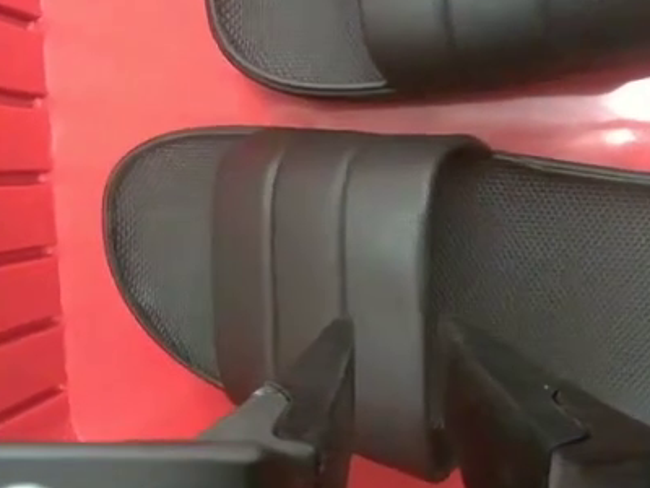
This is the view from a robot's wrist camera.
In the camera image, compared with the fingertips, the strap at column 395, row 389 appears lower.
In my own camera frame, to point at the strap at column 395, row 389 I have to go down.
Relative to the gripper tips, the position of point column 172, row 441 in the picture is lower.
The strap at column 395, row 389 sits 14.3cm from the camera.
